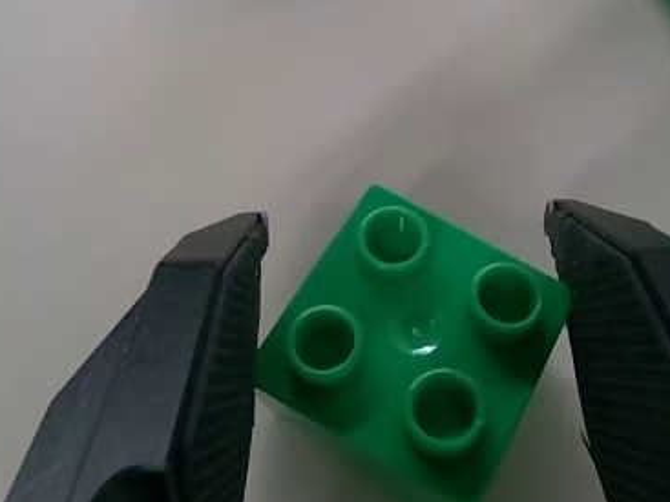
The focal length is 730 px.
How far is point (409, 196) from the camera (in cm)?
12.0
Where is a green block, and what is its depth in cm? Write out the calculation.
Location: (415, 356)
Edge pixels: (294, 295), (521, 417)
Apparent span = √((521 - 294)² + (417 - 295)²) = 258 px
Physical span ≈ 3.2 cm
Depth = focal length · physical span / apparent span = 730 · 3.2 / 258 = 9.1 cm
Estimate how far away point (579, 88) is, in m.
0.138
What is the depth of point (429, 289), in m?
0.095
